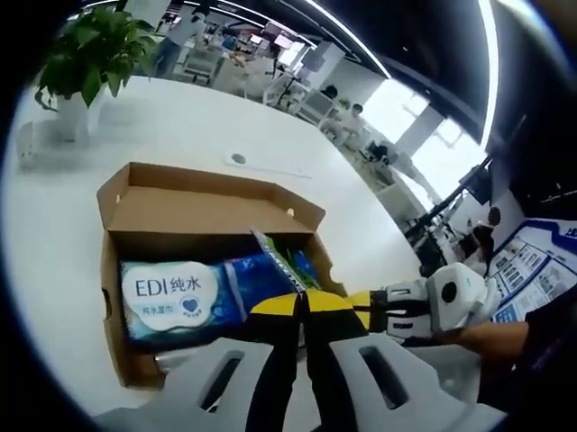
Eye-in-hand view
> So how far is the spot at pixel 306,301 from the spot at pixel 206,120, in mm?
Around 617 mm.
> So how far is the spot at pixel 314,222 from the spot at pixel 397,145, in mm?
Around 5129 mm.
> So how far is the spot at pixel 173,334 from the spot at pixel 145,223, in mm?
Around 120 mm.
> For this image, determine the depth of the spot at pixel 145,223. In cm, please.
Maybe 15.9 cm.
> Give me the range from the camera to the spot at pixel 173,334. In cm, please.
12.9 cm, roughly.
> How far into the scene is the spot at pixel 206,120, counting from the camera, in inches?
Its depth is about 20.5 in.
